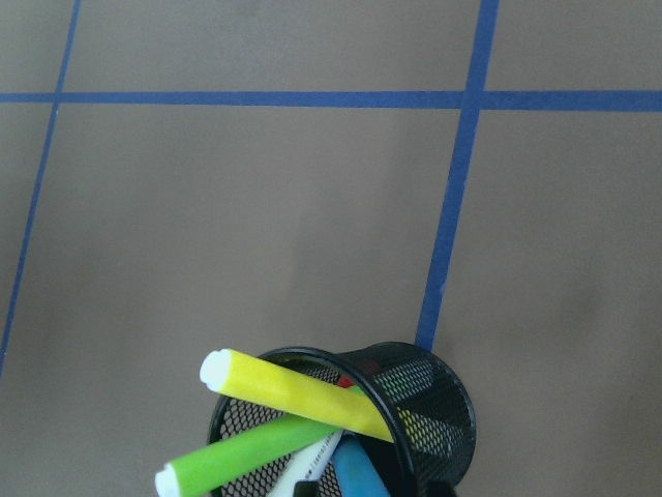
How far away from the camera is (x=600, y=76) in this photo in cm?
22.6

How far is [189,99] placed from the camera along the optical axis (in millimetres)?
365

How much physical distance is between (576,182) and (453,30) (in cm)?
10.9

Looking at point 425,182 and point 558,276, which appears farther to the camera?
point 425,182

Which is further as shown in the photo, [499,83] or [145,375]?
[145,375]

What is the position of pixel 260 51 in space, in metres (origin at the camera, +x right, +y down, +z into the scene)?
(-0.050, -0.137, 0.335)

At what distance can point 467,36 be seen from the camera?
26.1 centimetres

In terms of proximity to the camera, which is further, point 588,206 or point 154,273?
point 154,273

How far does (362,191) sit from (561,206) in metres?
0.11

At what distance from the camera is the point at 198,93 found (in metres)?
0.36

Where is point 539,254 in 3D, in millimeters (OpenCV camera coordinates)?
(101, 4, 231)

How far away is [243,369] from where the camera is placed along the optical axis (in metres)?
0.17

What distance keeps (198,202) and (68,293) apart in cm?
16.3

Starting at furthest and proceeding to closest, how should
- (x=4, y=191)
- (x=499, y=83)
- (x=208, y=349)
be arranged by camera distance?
(x=4, y=191) > (x=208, y=349) > (x=499, y=83)

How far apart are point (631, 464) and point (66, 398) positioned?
0.40 m

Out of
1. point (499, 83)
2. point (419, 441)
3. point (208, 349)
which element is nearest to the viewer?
point (419, 441)

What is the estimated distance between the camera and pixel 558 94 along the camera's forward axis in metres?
0.23

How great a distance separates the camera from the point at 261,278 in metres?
0.31

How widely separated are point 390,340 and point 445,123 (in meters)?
0.12

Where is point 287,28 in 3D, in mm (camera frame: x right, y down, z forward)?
(-30, -149, 325)

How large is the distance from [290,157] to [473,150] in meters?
0.12

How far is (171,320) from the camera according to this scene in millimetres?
349

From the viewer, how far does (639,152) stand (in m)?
0.21
